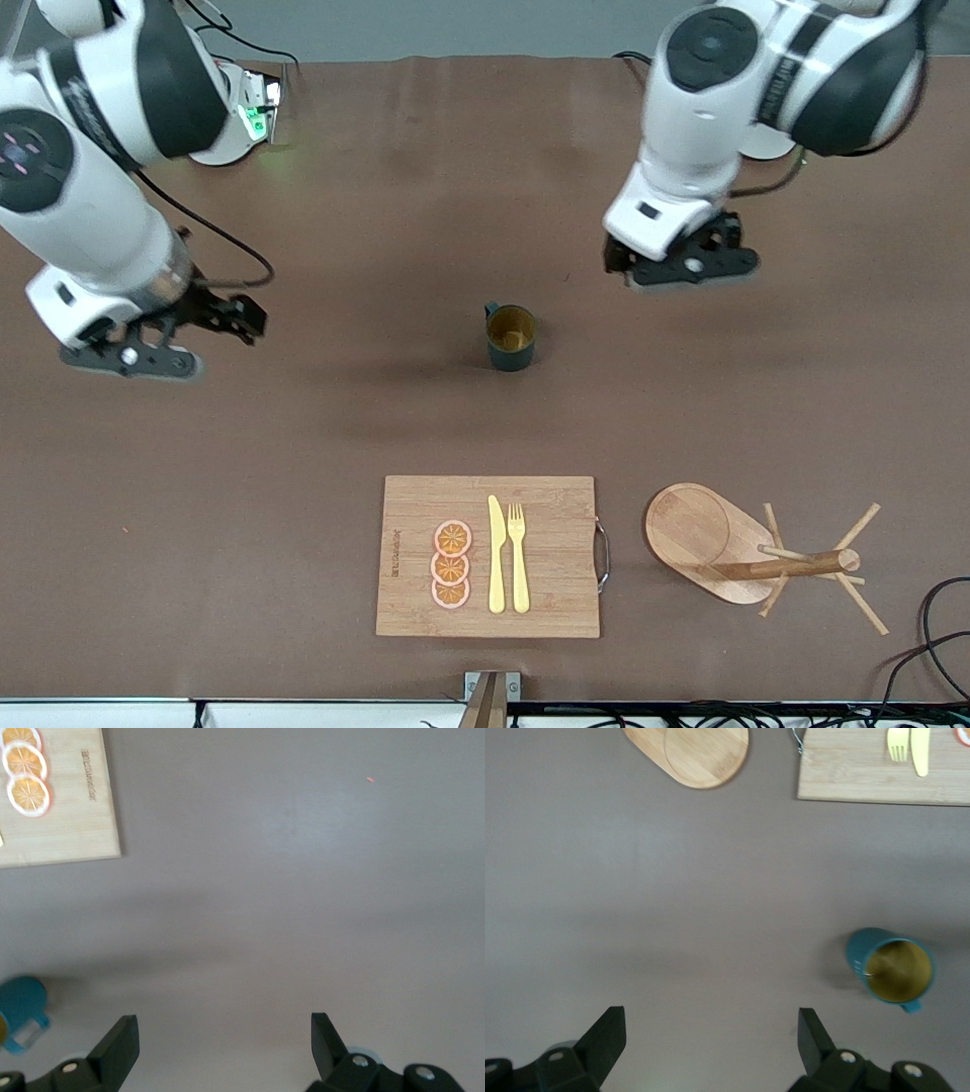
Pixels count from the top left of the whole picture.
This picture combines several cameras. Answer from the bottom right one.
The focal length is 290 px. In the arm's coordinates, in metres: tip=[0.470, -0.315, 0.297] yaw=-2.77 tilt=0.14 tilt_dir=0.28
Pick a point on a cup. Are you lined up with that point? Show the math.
Cup: pixel (890, 968)
Where the gripper would land: (750, 937)
Offset right in the image ≈ 0.205 m
Offset up in the image ≈ -0.043 m
Image right, in the arm's axes = (cos(yaw), sin(yaw)) = (cos(-2.77), sin(-2.77)) = (-0.932, -0.363)
Image up, in the arm's axes = (-sin(yaw), cos(yaw)) = (0.363, -0.932)
Move = offset right × image right + offset up × image up = 0.205 × (-0.932, -0.363) + (-0.043) × (0.363, -0.932) = (-0.207, -0.034) m
Target = tip + move = (0.470, -0.315) + (-0.207, -0.034) = (0.263, -0.349) m
Length of the move = √((-0.207)² + (-0.034)²) = 0.210 m
Lined up (within 0.02 m)? 0.210 ≥ 0.02, so no
